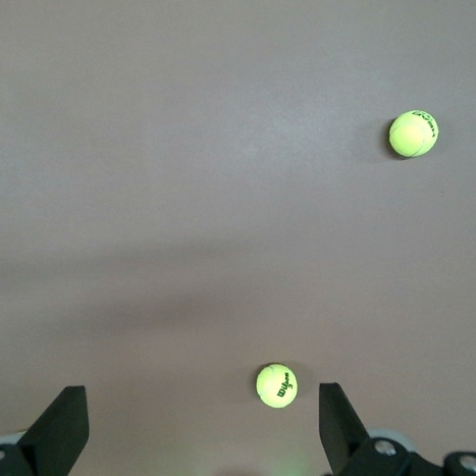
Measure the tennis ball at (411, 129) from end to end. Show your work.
True span ≈ 6.5 cm
Endpoints: (403, 113), (423, 153)
Span in the image = √((423 − 403)² + (153 − 113)²) = 45 px
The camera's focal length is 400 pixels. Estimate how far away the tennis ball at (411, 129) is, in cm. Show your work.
Distance from the camera = focal length × true span ÷ span in the image = 400 × 6.5 ÷ 45 = 57.8 cm
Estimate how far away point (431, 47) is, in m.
0.603
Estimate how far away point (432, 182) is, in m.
0.637
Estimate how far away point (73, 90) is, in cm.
62.4
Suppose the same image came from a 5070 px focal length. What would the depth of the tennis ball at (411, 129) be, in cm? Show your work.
Distance from the camera = focal length × true span ÷ span in the image = 5070 × 6.5 ÷ 45 = 732.3 cm
